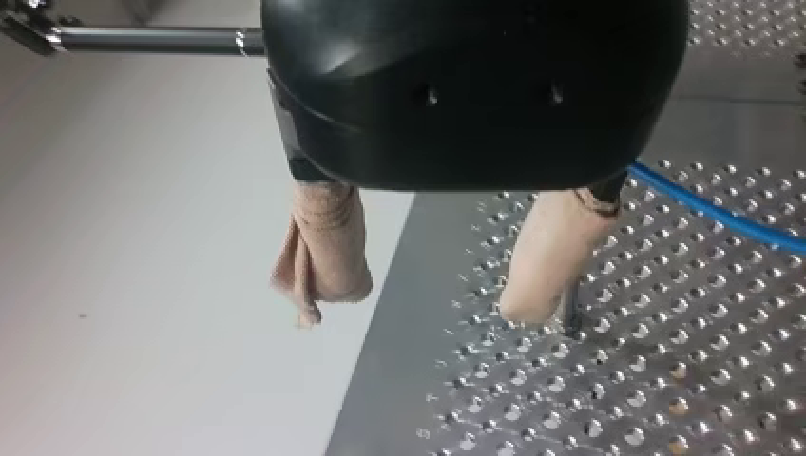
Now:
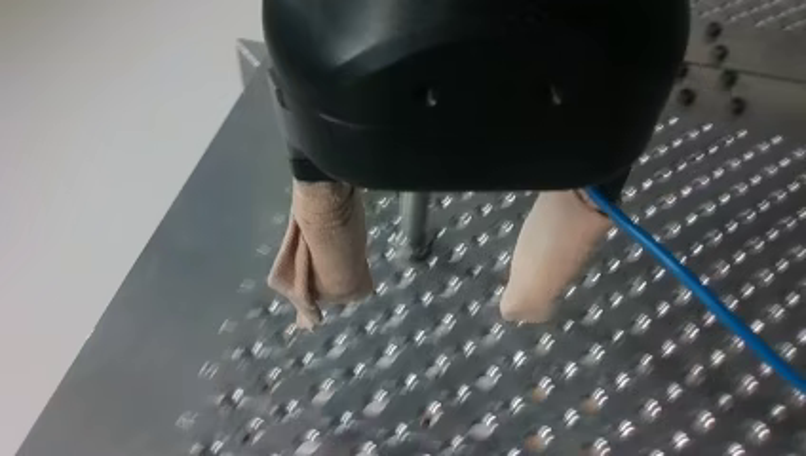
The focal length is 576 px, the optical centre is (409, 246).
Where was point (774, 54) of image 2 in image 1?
out of view
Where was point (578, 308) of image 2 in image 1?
[713, 372]
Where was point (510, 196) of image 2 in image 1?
[646, 269]
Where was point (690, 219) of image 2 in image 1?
out of view
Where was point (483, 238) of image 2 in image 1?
[627, 309]
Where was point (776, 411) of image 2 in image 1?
out of view
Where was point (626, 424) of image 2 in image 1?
out of view
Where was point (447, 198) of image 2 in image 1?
[591, 275]
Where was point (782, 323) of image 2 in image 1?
out of view
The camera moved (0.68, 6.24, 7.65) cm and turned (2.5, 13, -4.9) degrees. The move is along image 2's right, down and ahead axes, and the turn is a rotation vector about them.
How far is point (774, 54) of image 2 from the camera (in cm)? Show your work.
In image 1: out of view, so can't triangulate
Depth by eye ≈ 39.8 cm
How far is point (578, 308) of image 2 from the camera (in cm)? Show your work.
In image 1: (713, 372)
Lens distortion: small
With the camera's turn undone = (713, 372) rotated by (-2.5, -13, 4.9) degrees = (552, 405)
Disparity in y = 405 − 308 = 97 px
Pixels from centre = 405 − 246 = 159 px
Depth = (focal length × move down − pixels from centre × move ahead) ÷ disparity = (576 × 6.24 − 159 × 7.65) ÷ 97 = (3594.24 − 1216.35) ÷ 97 = 2377.89 ÷ 97 = 24.5 cm
